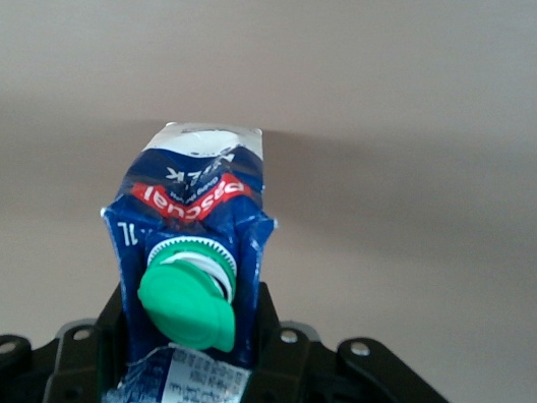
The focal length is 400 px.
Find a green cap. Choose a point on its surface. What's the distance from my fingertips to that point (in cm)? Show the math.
Where the fingertips would meet: pixel (196, 303), depth: about 16.4 cm
Green cap: pixel (186, 301), depth: about 11.9 cm
Forward = object depth - fingertip depth = 11.9 - 16.4 = -4.5 cm
Right of the fingertips: about 0.0 cm
Down from the fingertips: about -1.7 cm
Distance = sqrt(forward^2 + right^2 + down^2) = sqrt((-4.5)^2 + 0.0^2 + (-1.7)^2) = 4.8 cm
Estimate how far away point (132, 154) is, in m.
0.423
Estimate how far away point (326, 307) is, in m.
0.445
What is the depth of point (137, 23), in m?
0.385
